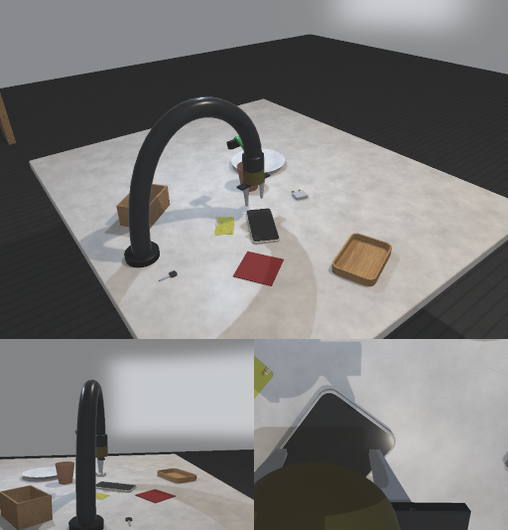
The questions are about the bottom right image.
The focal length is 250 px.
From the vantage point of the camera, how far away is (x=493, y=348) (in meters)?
0.21

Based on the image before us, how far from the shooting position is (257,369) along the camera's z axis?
0.18m

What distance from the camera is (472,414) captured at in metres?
0.23

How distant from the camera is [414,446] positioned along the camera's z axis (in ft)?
0.75

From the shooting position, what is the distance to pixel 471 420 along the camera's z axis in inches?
8.95

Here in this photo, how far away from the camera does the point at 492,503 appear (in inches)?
10.37
